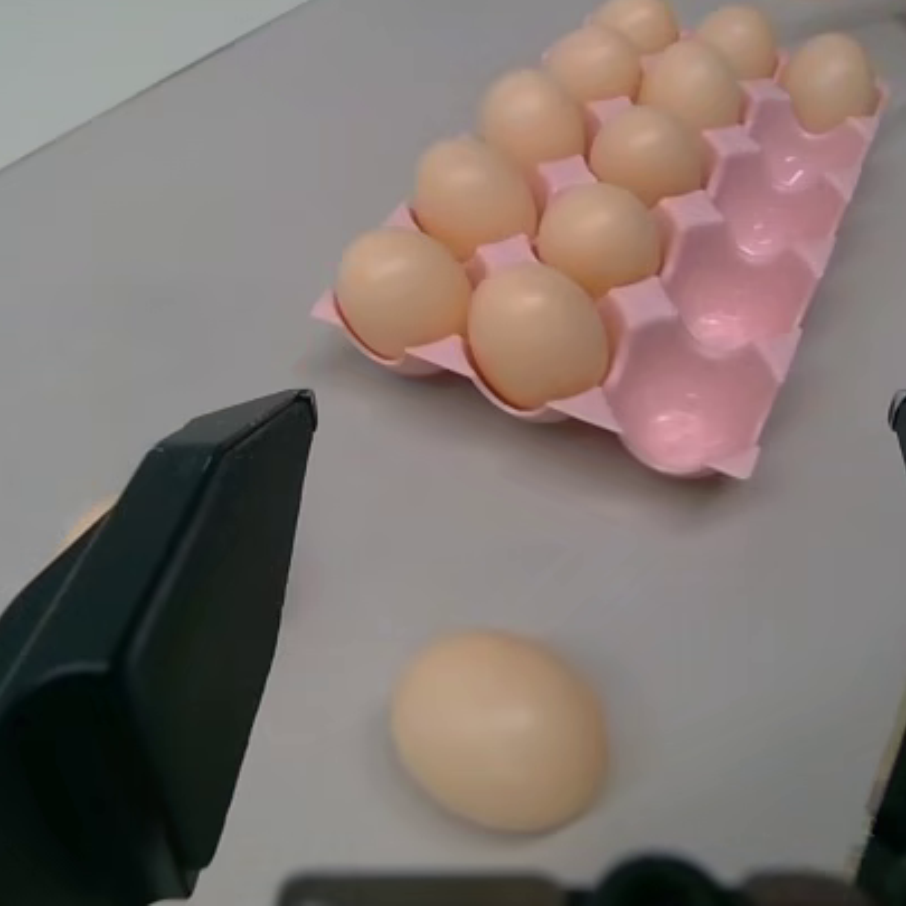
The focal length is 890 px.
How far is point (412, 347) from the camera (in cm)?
24.5
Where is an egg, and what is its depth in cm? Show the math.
Position in the image: (499, 725)
Endpoints: (399, 680), (603, 782)
Size in pixels = sqrt((603 - 399)^2 + (782 - 680)^2) = 228 px
Physical size ≈ 4.8 cm
Distance from the camera = focal length * physical size / size in pixels = 890 * 4.8 / 228 = 18.7 cm
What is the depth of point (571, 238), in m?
0.259
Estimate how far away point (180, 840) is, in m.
0.068
